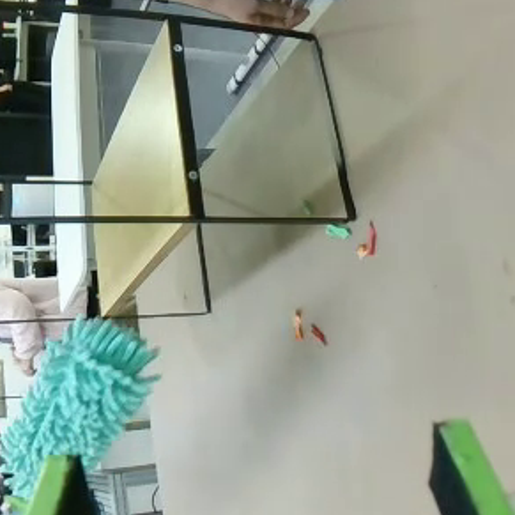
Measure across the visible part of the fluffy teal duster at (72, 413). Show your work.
Real size ~ 9.4 cm
Opposite edges: (34, 386), (112, 442)
Apparent size = sqrt((112 - 34)**2 + (442 - 386)**2) = 96 px
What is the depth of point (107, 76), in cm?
220.6
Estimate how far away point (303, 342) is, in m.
0.676
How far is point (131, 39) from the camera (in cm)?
229.8
